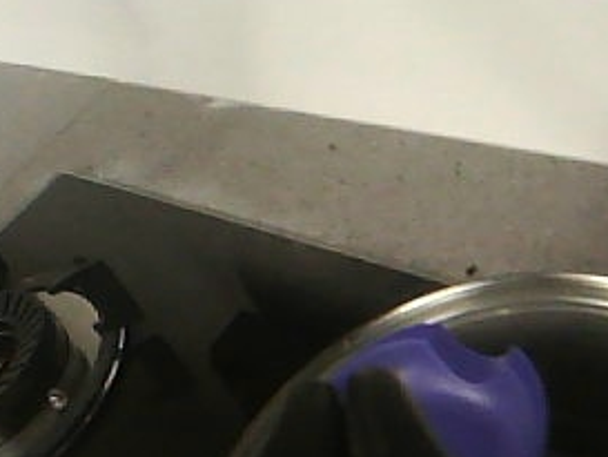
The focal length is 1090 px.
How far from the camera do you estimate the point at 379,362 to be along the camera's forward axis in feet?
0.913

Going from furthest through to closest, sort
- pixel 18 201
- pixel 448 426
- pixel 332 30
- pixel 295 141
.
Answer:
pixel 18 201 > pixel 295 141 > pixel 332 30 > pixel 448 426

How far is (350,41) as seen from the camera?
65.3cm

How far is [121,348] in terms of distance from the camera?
647mm

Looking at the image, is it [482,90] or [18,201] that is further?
[18,201]

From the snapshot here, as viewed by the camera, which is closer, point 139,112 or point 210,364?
point 210,364

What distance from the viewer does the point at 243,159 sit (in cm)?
75.2

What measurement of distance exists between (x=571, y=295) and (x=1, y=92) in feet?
2.586

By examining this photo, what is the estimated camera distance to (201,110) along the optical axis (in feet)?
2.721

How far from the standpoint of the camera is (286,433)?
9.8 cm

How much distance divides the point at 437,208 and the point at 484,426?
1.234 feet

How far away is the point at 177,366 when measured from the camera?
621mm

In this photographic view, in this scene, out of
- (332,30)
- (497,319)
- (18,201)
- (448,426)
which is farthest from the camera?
(18,201)

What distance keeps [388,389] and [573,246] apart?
18.44 inches

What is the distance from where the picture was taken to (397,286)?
58.8cm

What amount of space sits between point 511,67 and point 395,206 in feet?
0.371

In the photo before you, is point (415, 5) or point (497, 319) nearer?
point (497, 319)

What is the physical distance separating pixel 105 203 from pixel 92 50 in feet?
0.585

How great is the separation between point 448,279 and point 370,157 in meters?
0.135

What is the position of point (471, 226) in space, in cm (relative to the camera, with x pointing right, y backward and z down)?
(9.2, -60.0, -0.1)

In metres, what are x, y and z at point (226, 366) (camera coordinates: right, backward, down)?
(-0.042, -0.603, 0.075)

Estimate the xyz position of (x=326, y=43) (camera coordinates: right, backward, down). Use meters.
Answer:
(0.014, -0.673, -0.115)

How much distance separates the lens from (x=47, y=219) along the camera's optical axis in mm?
802
